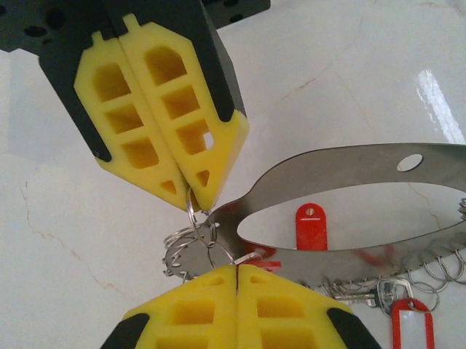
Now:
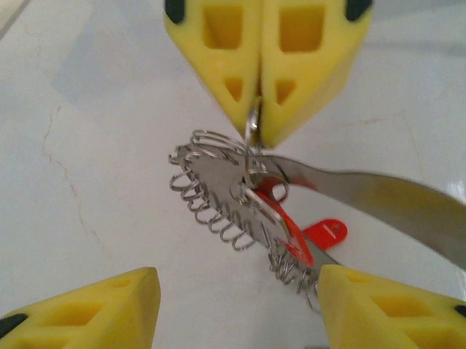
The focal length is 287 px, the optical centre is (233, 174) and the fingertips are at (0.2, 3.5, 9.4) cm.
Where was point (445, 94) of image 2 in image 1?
[361, 32]
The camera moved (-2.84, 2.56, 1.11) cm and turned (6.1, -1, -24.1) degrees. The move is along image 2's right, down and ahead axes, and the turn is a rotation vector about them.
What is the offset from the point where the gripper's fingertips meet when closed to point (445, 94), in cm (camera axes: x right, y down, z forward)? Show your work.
Same point in image 1: (361, 32)
Lens distortion: small
Corrected for the turn = (361, 32) rotated by (-6.1, 1, 24.1) degrees = (402, 129)
Parallax in x = 402 - 445 = -43 px
Pixels from centre = 402 - 233 = 169 px
Depth = (focal length * move right - pixels from centre * move ahead) / parallax = (287 * (-2.84) - 169 * 1.11) / (-43) = (-815.08 - 187.59) / (-43) = -1002.67 / (-43) = 23.3 cm
Right of the camera ≈ 17.4 cm
Down from the camera ≈ -6.6 cm
From the fingertips = (right, down, depth) - fingertips = (17.4, -6.6, 23.3) - (0.2, 3.5, 9.4) = (17.2, -10.1, 13.9) cm
Between the fingers? no
